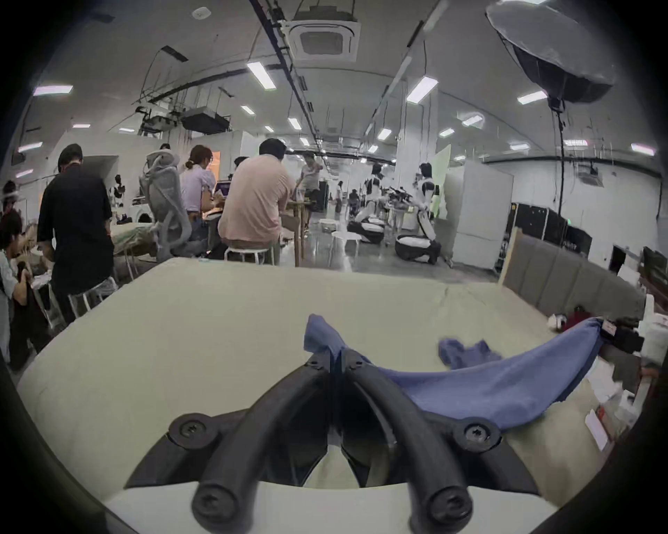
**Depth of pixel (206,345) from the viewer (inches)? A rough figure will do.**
Maybe 15 in.

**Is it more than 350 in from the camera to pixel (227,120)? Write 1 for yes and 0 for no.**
0

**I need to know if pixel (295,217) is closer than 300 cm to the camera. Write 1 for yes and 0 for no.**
1

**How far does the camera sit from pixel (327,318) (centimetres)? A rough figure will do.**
Looks like 56 cm.

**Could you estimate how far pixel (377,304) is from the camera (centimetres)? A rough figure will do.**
67 cm or so.

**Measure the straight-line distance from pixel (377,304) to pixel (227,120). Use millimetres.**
7550 mm or so.

